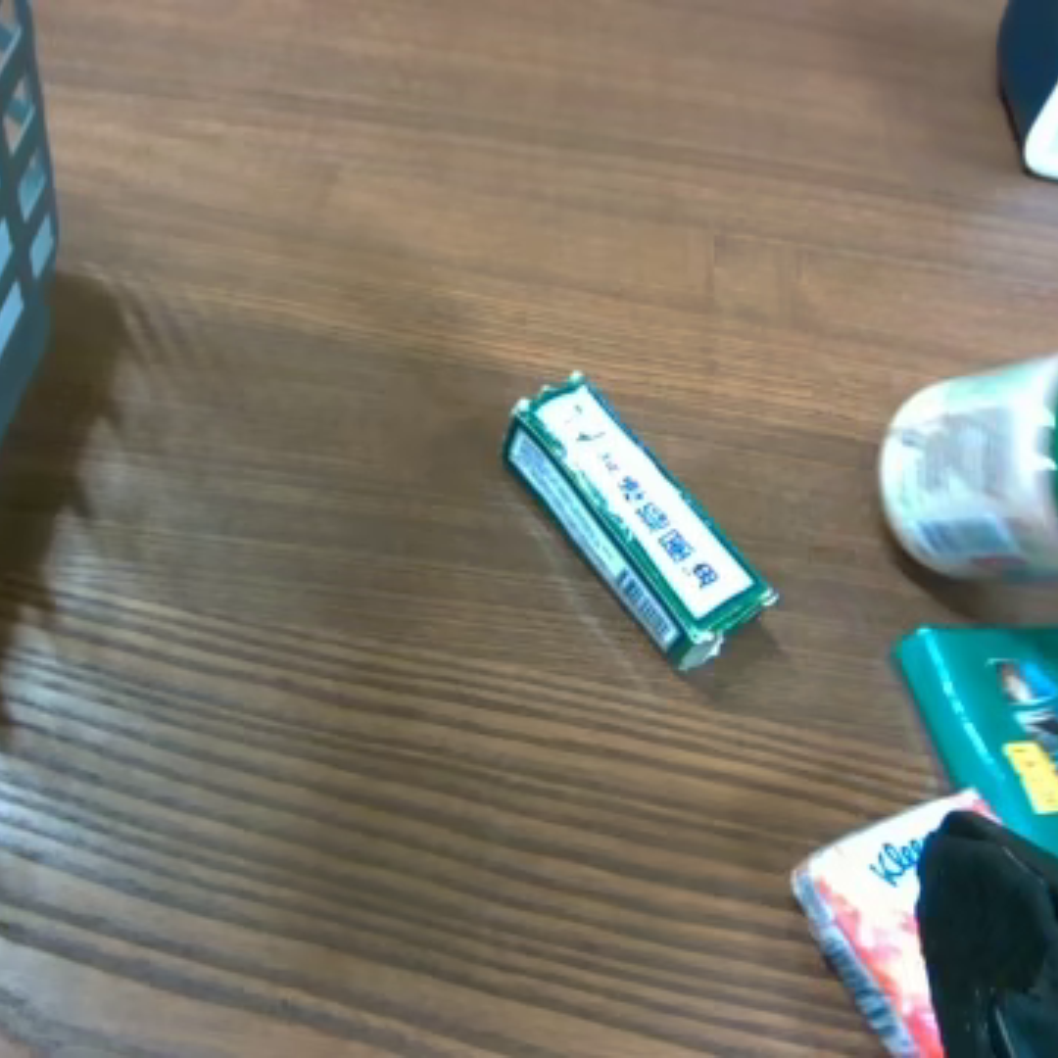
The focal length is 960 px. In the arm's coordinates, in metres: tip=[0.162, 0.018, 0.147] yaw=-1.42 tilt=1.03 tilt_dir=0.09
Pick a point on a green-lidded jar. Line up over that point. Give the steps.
Green-lidded jar: pixel (1056, 454)
Where the gripper would land: (364, 1031)
Error right in the image ≈ 0.178 m
Error up in the image ≈ 0.136 m
Image right, in the arm's axes = (cos(yaw), sin(yaw)) = (cos(-1.42), sin(-1.42)) = (0.150, -0.989)
Image up, in the arm's axes = (-sin(yaw), cos(yaw)) = (0.989, 0.150)
Move = error right × image right + error up × image up = 0.178 × (0.150, -0.989) + 0.136 × (0.989, 0.150) = (0.161, -0.156) m
New position = tip + move = (0.162, 0.018) + (0.161, -0.156) = (0.323, -0.138) m
Distance to move = √(0.161² + (-0.156)²) = 0.224 m
Lined up before the move (within 0.02 m)? 0.224 ≥ 0.02, so no
